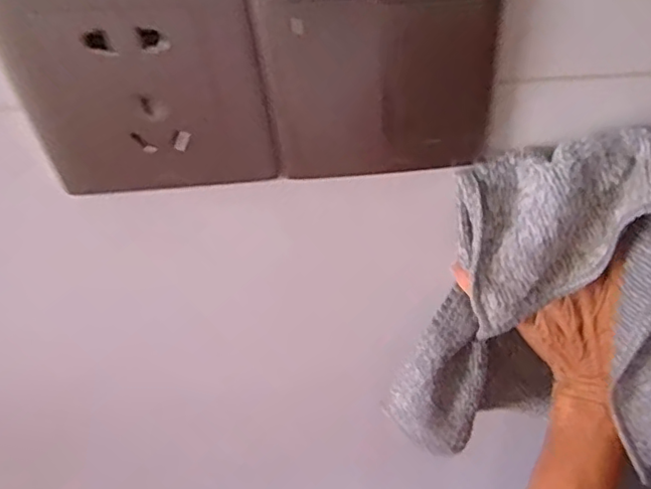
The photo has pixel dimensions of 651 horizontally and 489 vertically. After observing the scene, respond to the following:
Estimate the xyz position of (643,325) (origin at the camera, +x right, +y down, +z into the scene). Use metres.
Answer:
(0.139, 0.035, 0.248)

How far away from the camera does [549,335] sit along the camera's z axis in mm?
316

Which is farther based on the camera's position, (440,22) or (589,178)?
(589,178)

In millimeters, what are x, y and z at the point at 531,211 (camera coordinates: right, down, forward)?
(87, -14, 250)

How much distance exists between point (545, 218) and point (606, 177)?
3.2 cm

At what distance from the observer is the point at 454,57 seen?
0.23 metres

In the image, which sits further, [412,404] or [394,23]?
[412,404]

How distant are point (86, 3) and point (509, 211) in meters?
0.17

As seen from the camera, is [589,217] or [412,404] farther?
[412,404]

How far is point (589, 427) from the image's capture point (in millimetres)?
313

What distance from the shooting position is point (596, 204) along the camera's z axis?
25.6cm

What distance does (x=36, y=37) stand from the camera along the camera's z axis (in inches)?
8.75

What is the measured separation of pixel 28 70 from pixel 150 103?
0.04m

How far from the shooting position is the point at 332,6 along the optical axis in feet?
0.70

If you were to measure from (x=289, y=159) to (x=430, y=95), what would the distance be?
2.45 inches

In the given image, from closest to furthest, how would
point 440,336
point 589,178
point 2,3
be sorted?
point 2,3 < point 589,178 < point 440,336

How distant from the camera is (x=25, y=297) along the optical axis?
2.439ft

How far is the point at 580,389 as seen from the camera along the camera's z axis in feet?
1.06

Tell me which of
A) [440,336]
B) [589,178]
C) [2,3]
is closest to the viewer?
[2,3]

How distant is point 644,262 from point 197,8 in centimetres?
20.0

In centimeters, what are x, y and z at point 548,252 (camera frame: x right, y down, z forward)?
(9.7, 0.3, 25.5)

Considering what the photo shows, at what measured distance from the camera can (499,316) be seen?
265 mm

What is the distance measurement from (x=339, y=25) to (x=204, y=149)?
0.238 feet
